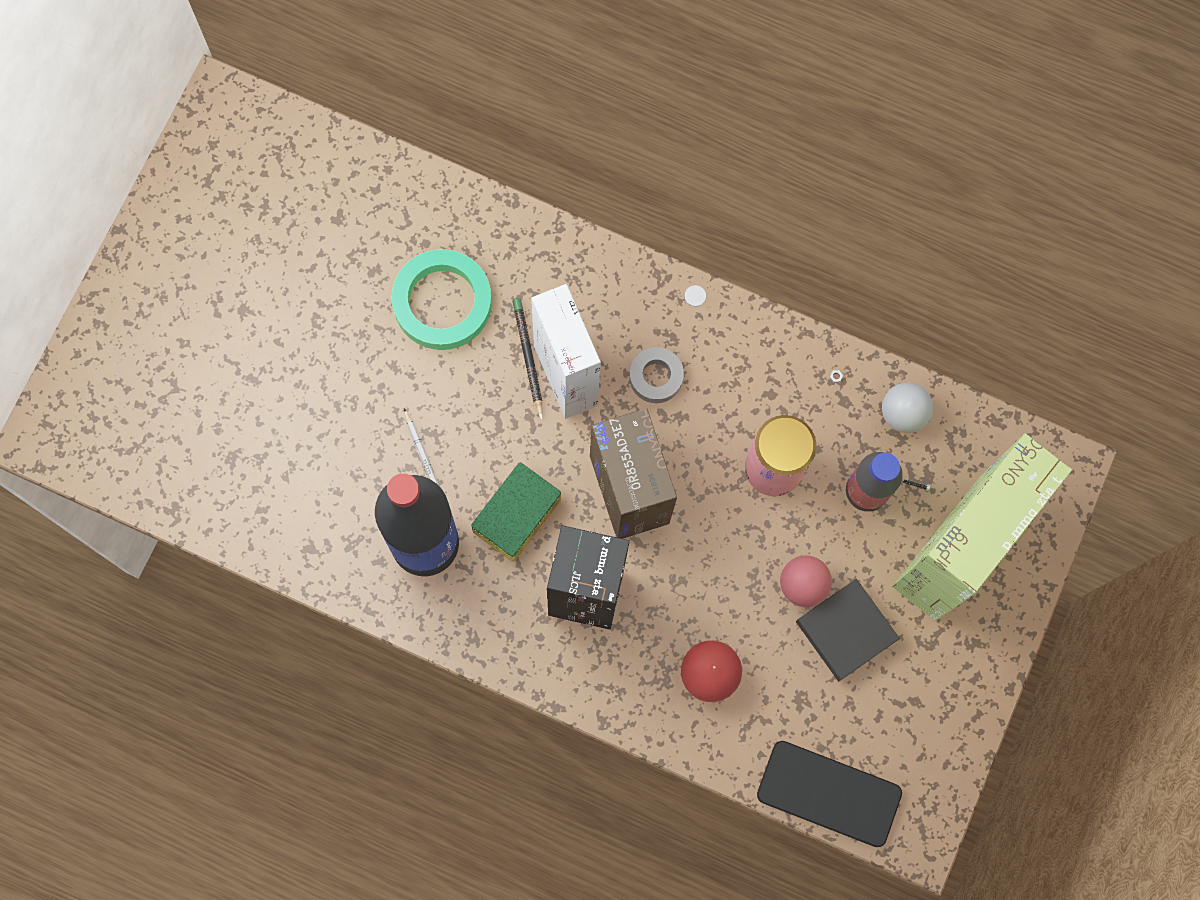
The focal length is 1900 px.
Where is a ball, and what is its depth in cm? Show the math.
Position in the image: (806, 581)
Opposite edges: (780, 581), (831, 581)
Span in the image = 831 - 780 = 51 px
Actual span ≈ 5.5 cm
Distance from the camera = focal length · actual span / span in the image = 1900 · 5.5 / 51 = 204.9 cm
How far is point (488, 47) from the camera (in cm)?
311.4
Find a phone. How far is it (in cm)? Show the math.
Position in the image: (829, 793)
Opposite edges: (765, 769), (893, 818)
Span in the image = √((893 - 765)² + (818 - 769)²) = 137 px
Actual span ≈ 14.7 cm
Distance from the camera = focal length · actual span / span in the image = 1900 · 14.7 / 137 = 203.9 cm
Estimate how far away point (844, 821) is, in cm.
204.9
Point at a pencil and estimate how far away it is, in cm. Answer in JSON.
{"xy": [420, 448], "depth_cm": 213.0}
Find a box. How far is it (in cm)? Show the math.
Position in the image: (982, 528)
Opposite edges: (955, 507), (1008, 549)
Span in the image = √((1008 - 955)² + (549 - 507)²) = 68 px
Actual span ≈ 7.0 cm
Distance from the camera = focal length · actual span / span in the image = 1900 · 7.0 / 68 = 195.6 cm
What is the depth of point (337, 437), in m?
2.140
